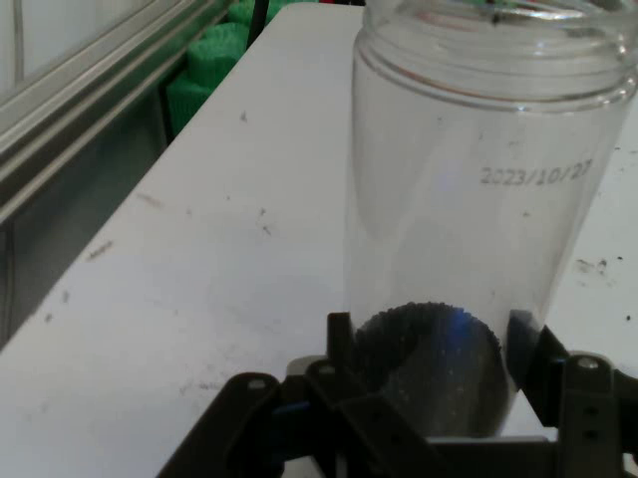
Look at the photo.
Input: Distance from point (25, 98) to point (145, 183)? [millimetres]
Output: About 210 mm apart.
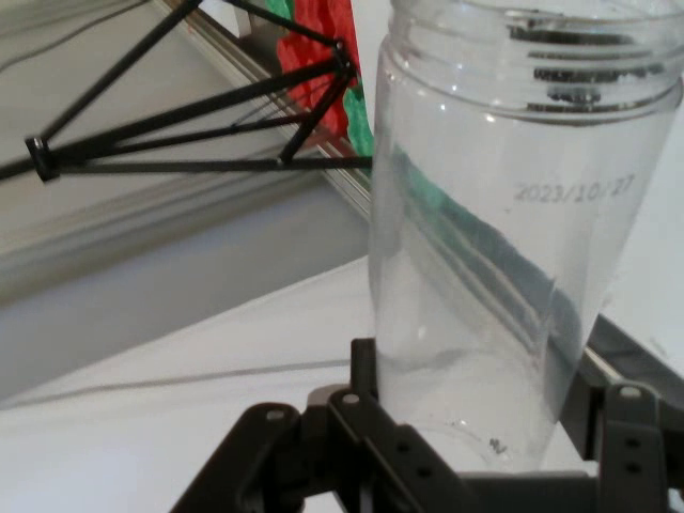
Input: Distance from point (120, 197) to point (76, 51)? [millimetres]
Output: About 1178 mm apart.
